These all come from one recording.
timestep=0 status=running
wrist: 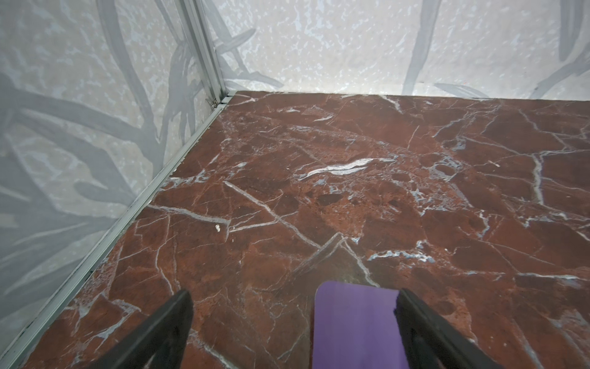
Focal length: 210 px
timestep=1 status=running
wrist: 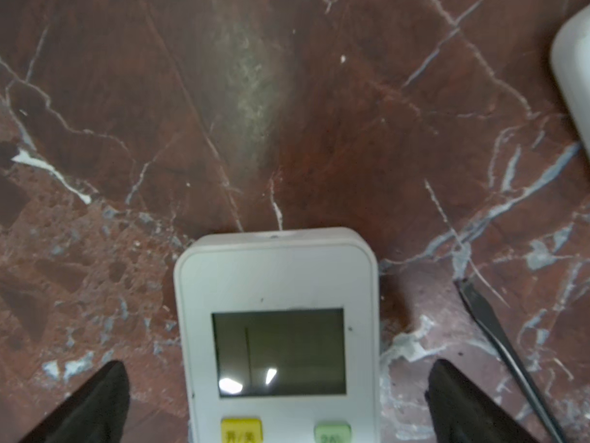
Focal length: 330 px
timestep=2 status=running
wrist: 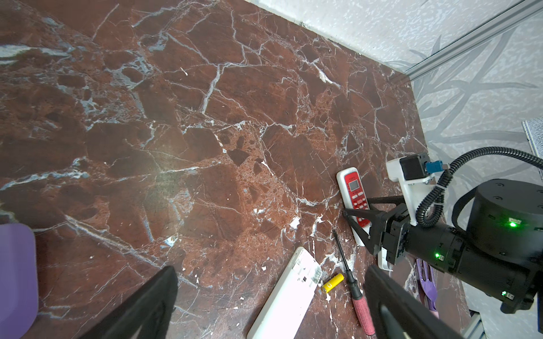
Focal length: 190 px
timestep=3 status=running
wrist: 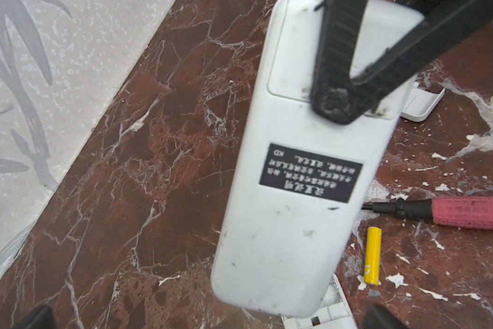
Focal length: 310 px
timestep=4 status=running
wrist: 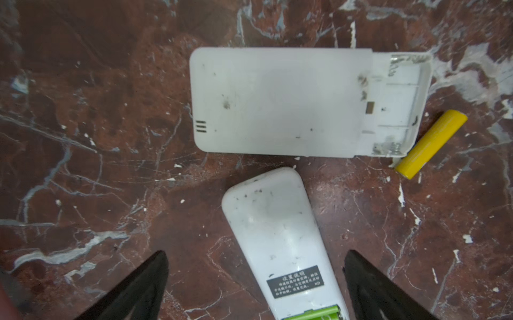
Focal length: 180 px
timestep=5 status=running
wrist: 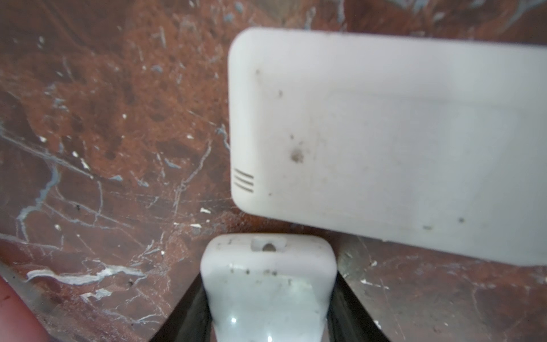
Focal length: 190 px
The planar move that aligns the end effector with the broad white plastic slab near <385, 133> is 0.03 m to the right and 0.07 m up.
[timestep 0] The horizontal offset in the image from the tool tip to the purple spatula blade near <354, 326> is 0.04 m to the right.
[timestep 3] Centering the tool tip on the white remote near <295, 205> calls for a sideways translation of 0.04 m to the right.
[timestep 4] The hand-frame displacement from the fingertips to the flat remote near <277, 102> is 0.01 m to the right, 0.07 m up and 0.04 m forward.
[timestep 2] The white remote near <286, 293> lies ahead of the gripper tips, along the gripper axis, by 0.09 m.
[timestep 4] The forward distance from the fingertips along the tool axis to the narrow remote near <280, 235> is 0.02 m.
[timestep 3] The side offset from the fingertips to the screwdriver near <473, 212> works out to 0.19 m to the right.
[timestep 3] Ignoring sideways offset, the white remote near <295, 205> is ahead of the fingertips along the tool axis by 0.04 m.
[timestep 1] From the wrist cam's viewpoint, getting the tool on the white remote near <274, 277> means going up.
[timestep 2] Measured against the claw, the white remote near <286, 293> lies right.
